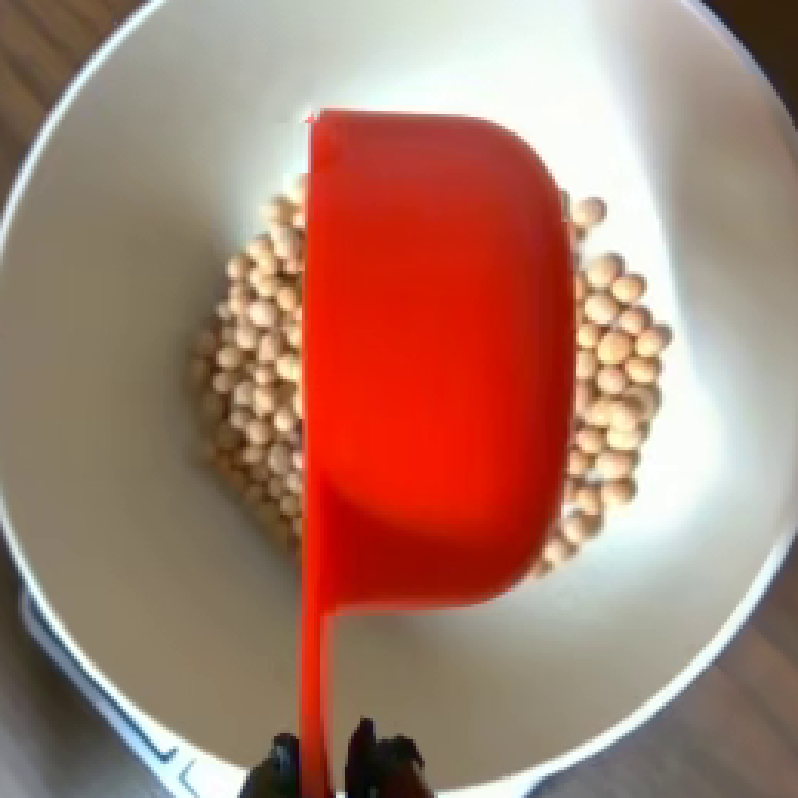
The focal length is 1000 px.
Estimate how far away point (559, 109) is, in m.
0.22
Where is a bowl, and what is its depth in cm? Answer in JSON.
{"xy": [509, 23], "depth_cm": 19.9}
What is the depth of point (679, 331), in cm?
21.7
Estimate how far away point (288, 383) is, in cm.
25.2
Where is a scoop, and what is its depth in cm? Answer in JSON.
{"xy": [442, 260], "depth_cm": 9.6}
